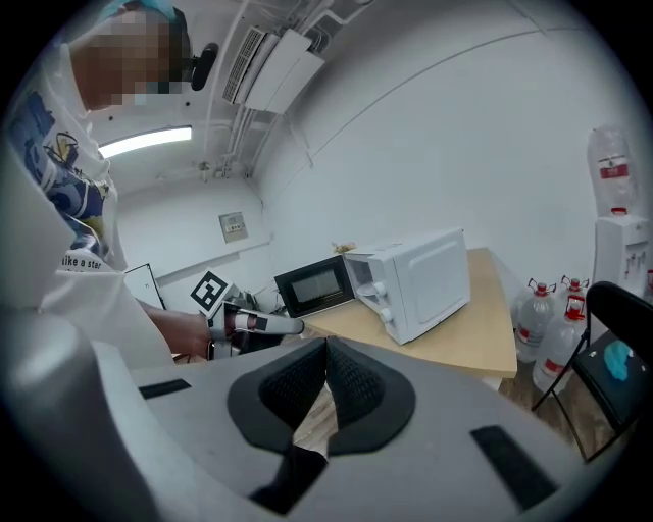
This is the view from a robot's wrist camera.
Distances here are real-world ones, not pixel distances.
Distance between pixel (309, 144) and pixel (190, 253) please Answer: ~2.54 metres
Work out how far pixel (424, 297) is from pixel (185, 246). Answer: ~3.19 metres
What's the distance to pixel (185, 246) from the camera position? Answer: ~2.08 metres
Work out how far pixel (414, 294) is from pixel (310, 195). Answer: ~1.82 metres
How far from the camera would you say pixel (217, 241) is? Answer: ~2.46 metres
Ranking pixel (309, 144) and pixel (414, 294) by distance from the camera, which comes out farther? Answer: pixel (309, 144)
